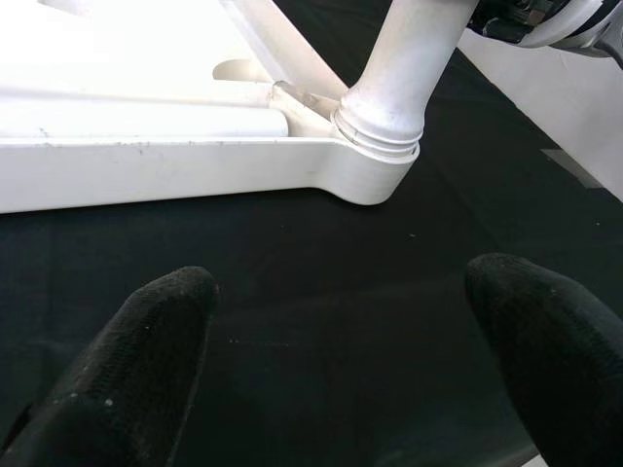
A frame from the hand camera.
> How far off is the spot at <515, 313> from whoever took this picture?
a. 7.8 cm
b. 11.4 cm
a.
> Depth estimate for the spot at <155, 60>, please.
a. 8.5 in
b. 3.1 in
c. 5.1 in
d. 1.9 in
a.
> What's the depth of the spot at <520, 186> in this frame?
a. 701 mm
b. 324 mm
b.
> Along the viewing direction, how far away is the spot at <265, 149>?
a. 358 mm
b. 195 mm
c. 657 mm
b.
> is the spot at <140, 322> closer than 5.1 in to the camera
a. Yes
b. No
a.
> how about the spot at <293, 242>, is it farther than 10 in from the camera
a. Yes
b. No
b.
